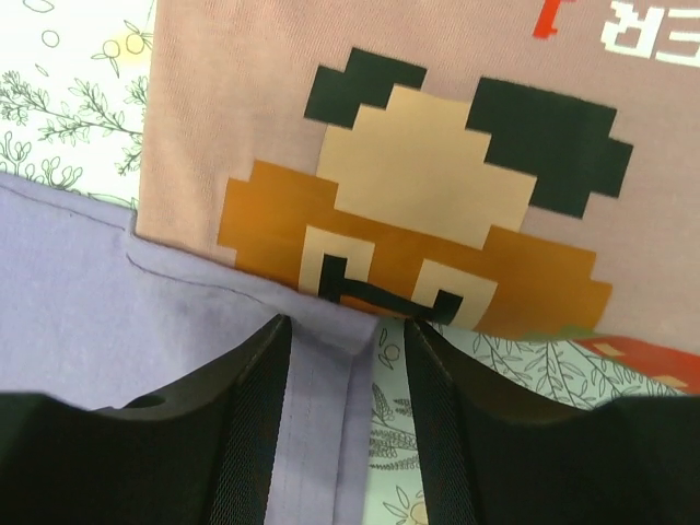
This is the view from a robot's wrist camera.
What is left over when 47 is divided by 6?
A remainder of 5

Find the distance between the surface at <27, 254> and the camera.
16.5 centimeters

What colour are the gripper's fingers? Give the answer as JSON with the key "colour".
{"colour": "black"}

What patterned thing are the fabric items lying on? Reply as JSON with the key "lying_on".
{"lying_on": "a pale cloth or sheet with a printed plant pattern"}

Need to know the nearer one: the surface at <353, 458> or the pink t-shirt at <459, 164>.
the pink t-shirt at <459, 164>

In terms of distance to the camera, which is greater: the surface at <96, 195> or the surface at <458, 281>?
the surface at <96, 195>

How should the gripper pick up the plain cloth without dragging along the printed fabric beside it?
Pinch only its hemmed corner and lift slowly.

